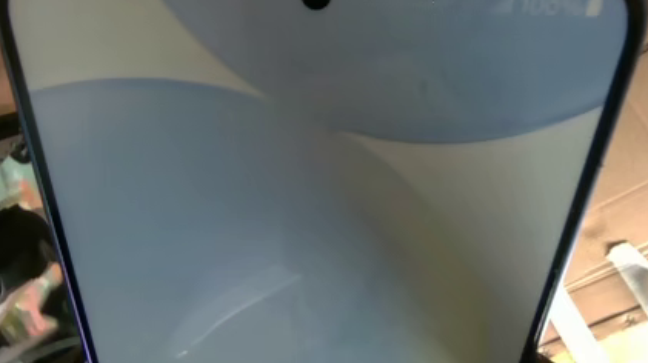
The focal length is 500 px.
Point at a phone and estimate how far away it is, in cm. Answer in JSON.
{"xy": [319, 108], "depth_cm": 6.1}
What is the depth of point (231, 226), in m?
0.069
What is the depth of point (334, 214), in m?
0.068
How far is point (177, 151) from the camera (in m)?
0.064
